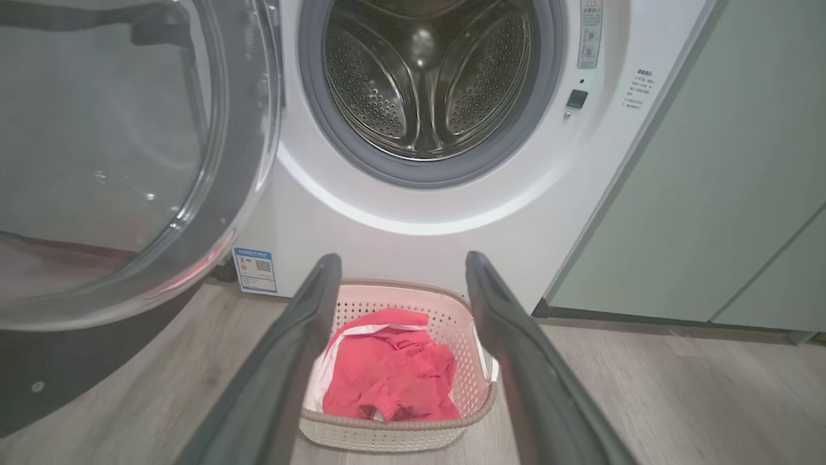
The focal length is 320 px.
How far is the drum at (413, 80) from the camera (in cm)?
44.0
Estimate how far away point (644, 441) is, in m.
0.570
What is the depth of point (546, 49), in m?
0.397
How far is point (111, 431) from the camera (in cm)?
45.3
